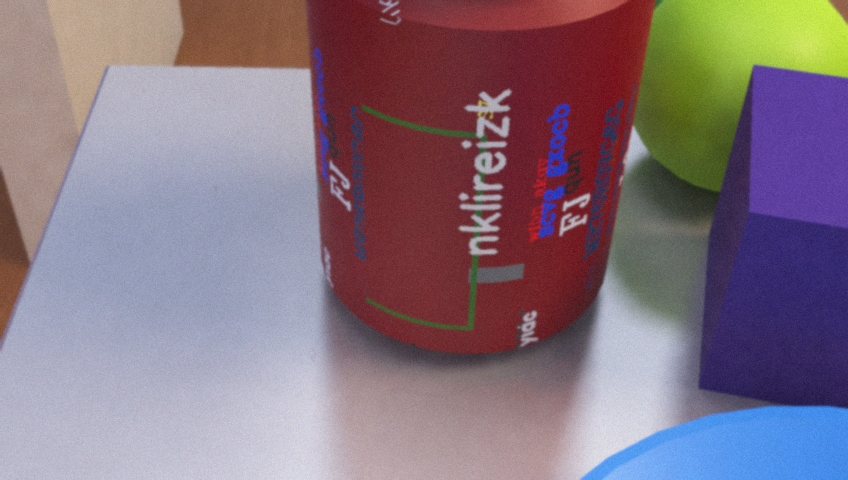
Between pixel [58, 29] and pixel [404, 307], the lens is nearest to pixel [404, 307].
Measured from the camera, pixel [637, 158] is 13 inches away.
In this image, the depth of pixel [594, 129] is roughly 9 inches.
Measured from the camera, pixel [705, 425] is 9 inches away.
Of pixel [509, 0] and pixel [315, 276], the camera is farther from pixel [315, 276].
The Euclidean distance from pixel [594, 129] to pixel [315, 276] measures 4 inches.
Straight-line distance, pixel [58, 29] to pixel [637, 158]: 39 inches.
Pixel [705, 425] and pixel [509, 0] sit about 4 inches from each other.
